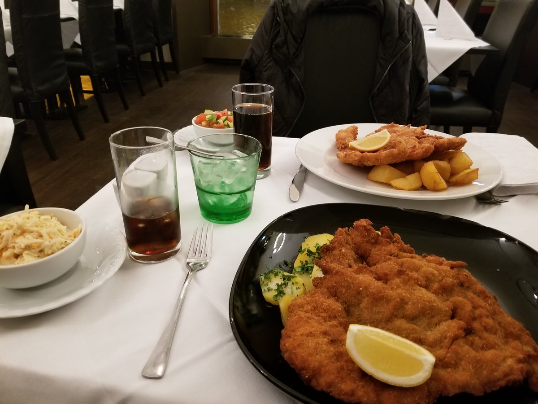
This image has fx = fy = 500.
(1) The glass with green drink near x=225, y=175 — how wide is it in reality?
Solution: 7.5 centimeters
(2) Figure out the length of the white plate near x=357, y=180.
Solution: 28.5 centimeters
(3) Longest visible extent of the drinking glass near x=148, y=192?
Solution: 14.1 centimeters
